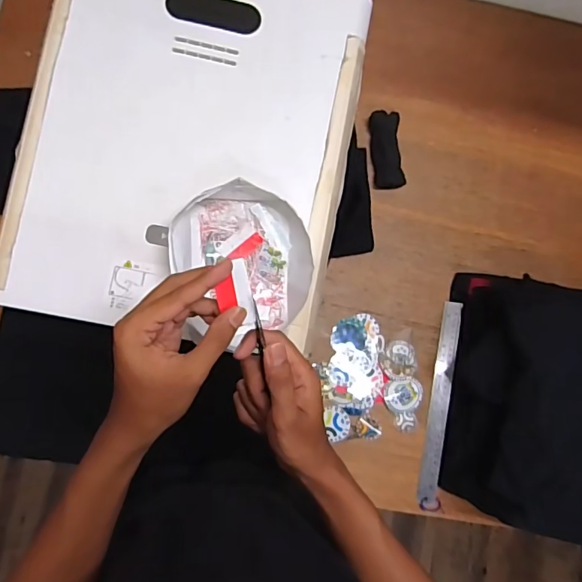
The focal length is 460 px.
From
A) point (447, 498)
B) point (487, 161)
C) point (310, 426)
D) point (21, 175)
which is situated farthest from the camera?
point (487, 161)

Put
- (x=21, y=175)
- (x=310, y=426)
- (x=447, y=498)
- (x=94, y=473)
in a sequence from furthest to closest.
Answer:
(x=447, y=498), (x=21, y=175), (x=310, y=426), (x=94, y=473)

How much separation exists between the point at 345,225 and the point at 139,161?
1.110 feet

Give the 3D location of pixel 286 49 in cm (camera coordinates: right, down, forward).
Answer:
(-0.7, -31.2, 62.1)

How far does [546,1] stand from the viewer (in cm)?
91.5

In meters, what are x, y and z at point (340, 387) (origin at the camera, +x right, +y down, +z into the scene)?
(0.079, 0.156, 0.745)

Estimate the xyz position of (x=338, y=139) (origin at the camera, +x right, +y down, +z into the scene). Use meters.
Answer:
(0.060, -0.196, 0.621)

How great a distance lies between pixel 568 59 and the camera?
2.903 ft

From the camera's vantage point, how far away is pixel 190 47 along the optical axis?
1.995 feet

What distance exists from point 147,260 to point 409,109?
1.746ft

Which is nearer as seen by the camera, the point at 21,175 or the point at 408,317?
the point at 21,175

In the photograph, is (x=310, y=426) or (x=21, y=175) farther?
(x=21, y=175)

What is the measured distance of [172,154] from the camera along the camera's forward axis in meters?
0.585

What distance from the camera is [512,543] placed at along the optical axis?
5.139 feet

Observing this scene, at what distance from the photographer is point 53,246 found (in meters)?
0.555

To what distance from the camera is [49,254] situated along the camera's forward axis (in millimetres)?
553

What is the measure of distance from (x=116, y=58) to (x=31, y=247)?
0.853 feet

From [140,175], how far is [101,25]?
0.649ft

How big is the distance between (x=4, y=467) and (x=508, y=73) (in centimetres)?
164.2

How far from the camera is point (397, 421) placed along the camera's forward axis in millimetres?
748

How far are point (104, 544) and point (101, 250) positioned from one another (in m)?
0.338

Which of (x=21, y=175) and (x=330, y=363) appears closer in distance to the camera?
(x=21, y=175)

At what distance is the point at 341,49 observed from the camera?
2.067 feet
